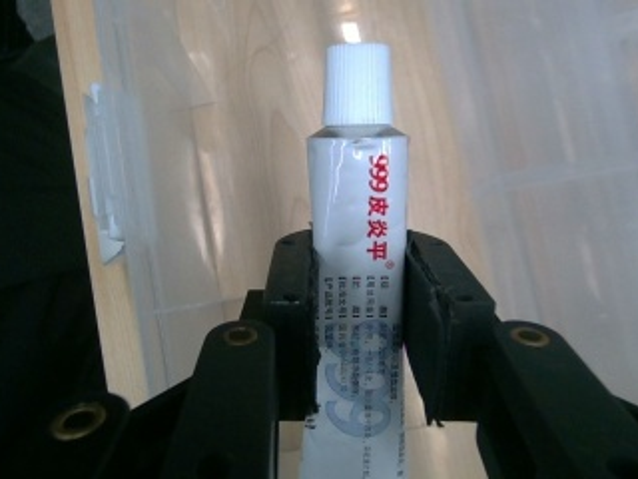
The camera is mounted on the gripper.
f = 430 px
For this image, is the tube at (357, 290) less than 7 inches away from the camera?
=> yes
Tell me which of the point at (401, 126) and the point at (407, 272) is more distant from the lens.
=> the point at (401, 126)
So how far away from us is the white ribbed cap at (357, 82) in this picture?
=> 3.6 inches
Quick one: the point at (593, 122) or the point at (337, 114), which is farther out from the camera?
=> the point at (593, 122)
